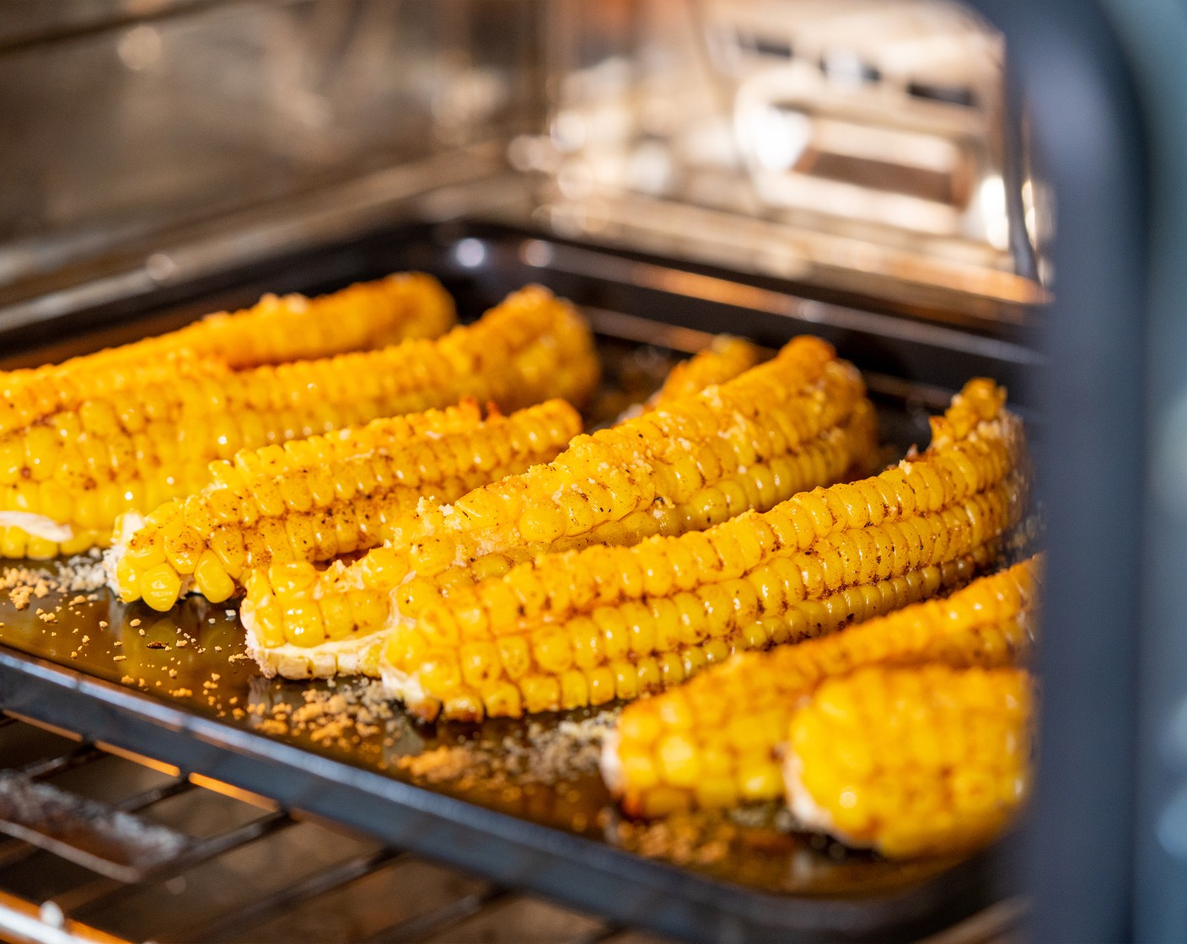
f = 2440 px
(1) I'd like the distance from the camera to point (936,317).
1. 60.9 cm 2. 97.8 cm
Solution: 1. 60.9 cm
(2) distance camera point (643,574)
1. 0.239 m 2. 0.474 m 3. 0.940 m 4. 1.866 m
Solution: 2. 0.474 m
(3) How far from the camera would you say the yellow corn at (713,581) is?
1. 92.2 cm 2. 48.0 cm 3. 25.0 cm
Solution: 2. 48.0 cm
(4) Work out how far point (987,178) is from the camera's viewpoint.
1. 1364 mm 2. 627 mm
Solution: 2. 627 mm
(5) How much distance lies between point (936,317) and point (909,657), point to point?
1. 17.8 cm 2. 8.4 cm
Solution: 1. 17.8 cm
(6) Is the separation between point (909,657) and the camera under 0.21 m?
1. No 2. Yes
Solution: 1. No
